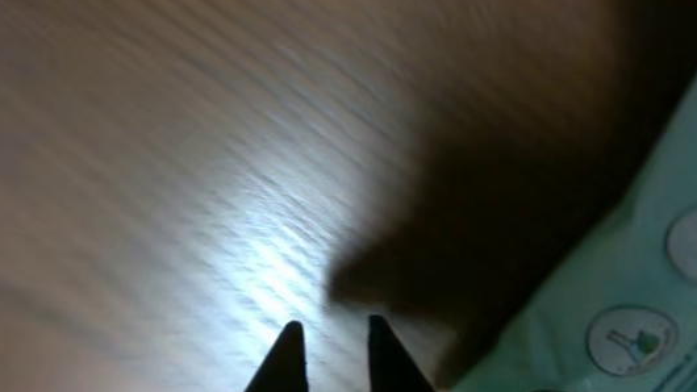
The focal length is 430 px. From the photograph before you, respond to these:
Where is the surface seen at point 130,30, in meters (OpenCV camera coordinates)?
(-0.052, -0.040, 0.099)

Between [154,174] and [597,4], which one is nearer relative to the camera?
[597,4]

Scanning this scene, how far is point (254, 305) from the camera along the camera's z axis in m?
0.11

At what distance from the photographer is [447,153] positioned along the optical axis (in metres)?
0.09

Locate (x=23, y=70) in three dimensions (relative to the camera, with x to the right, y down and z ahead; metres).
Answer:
(-0.086, -0.033, 0.107)

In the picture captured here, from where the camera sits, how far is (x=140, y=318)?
12.0 centimetres

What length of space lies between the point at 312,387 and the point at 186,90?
8.4cm

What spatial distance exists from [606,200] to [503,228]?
0.069 feet

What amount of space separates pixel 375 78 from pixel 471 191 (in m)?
0.03

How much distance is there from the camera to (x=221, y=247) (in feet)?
0.36

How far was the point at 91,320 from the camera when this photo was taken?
0.12m

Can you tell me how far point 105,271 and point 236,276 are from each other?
0.134 feet

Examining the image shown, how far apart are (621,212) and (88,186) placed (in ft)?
0.42

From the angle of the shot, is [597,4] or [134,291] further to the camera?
[134,291]

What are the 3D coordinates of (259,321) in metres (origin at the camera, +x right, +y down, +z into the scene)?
(-0.024, 0.034, 0.113)

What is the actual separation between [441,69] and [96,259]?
10.6 centimetres

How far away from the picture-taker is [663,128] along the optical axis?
8.6 centimetres

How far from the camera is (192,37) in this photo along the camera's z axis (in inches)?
3.83

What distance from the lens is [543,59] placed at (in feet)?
0.28

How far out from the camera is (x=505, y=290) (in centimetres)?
10.0
